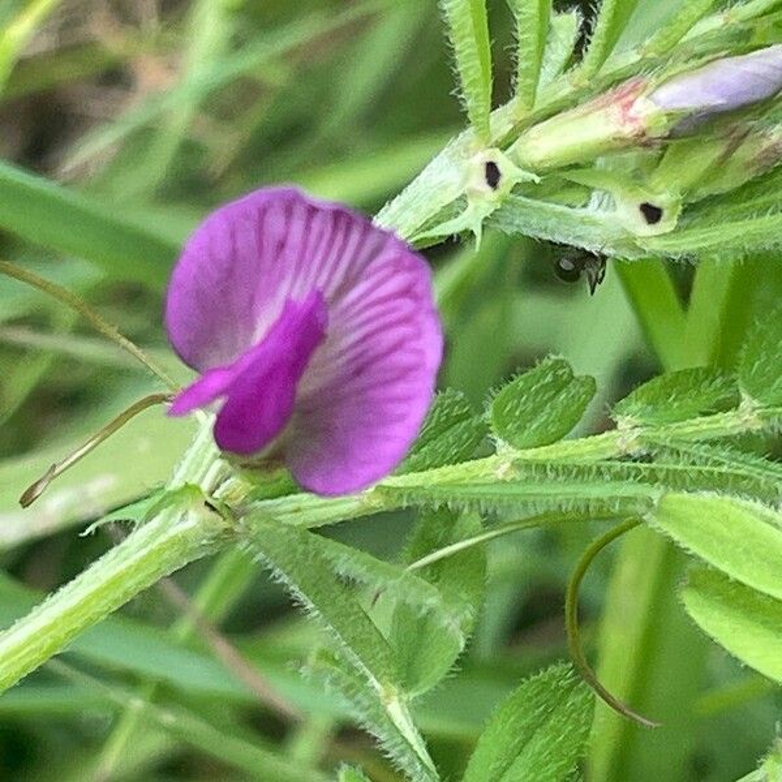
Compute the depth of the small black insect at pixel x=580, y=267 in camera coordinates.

~0.131 m

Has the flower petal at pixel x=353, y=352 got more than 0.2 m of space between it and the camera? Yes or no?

no

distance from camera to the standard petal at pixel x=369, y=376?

~0.108 m

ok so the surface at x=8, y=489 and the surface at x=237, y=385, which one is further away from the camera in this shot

the surface at x=8, y=489

